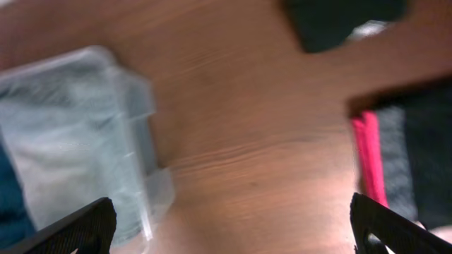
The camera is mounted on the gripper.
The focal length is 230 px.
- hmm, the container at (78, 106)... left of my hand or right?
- left
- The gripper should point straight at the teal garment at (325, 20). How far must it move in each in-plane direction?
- 149 millimetres right, then 74 millimetres up
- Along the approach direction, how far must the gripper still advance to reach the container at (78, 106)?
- about 195 millimetres
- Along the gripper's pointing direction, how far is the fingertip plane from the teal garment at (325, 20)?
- about 301 millimetres
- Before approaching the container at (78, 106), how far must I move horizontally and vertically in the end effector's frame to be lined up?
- 183 millimetres left, then 25 millimetres down
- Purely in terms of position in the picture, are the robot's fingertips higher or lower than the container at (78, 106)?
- lower
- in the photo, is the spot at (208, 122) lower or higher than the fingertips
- higher
